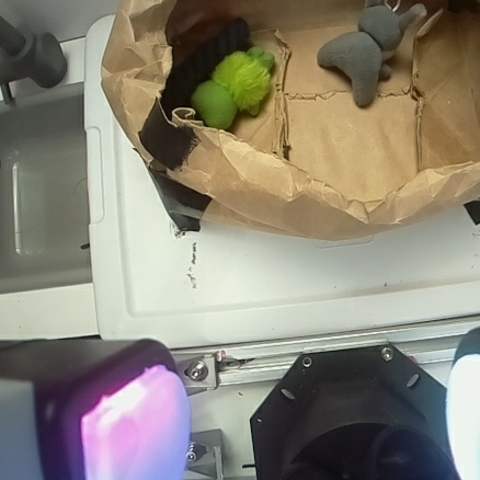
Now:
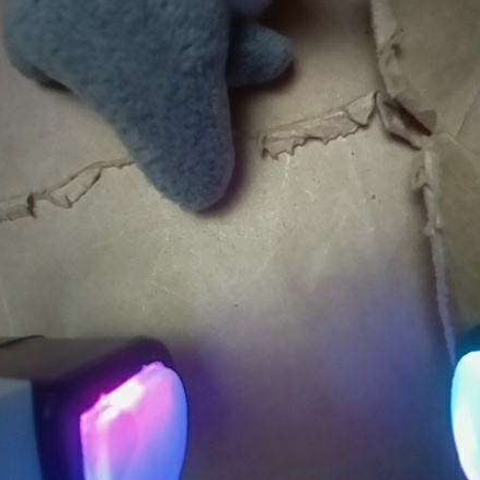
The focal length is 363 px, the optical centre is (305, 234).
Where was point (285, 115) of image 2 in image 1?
[386, 87]
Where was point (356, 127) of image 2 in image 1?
[404, 93]
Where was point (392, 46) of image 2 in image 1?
[416, 74]
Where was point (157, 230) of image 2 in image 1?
[348, 109]
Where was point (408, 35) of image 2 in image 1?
[420, 72]
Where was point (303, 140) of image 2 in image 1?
[389, 94]
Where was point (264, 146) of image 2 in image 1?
[379, 94]
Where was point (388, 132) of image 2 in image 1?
[412, 95]
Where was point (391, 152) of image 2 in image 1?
[411, 101]
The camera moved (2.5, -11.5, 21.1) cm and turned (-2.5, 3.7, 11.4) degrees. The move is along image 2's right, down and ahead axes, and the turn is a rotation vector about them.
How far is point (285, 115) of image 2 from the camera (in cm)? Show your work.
In image 1: (386, 87)
Lens distortion: small
With the camera's turn undone = (386, 87) rotated by (2.5, -3.7, -11.4) degrees = (331, 59)
Disparity in y = 59 - 115 = -56 px
Pixels from centre = 59 - 234 = -175 px
Depth = (focal length * move down - pixels from centre * move ahead) / disparity = (363 * (-11.5) - (-175) * 21.1) / (-56) = (-4174.5 - (-3692.5)) / (-56) = -482 / (-56) = 8.6 cm
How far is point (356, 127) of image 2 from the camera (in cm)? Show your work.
In image 1: (404, 93)
Lens distortion: small
With the camera's turn undone = (404, 93) rotated by (2.5, -3.7, -11.4) degrees = (350, 62)
Disparity in y = 62 - 127 = -65 px
Pixels from centre = 62 - 234 = -172 px
Depth = (focal length * move down - pixels from centre * move ahead) / disparity = (363 * (-11.5) - (-172) * 21.1) / (-65) = (-4174.5 - (-3629.2)) / (-65) = -545.3 / (-65) = 8.4 cm
